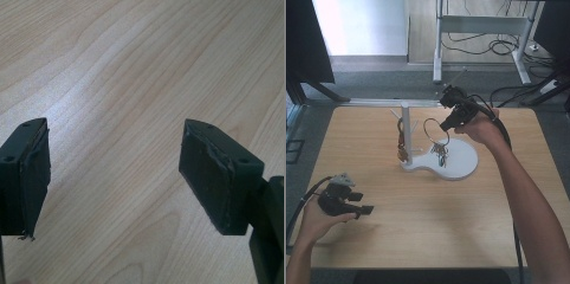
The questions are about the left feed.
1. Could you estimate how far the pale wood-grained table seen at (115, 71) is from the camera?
Roughly 17.8 centimetres.
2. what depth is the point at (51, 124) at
Roughly 15.0 centimetres from the viewpoint.
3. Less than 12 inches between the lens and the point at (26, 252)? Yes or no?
Yes.
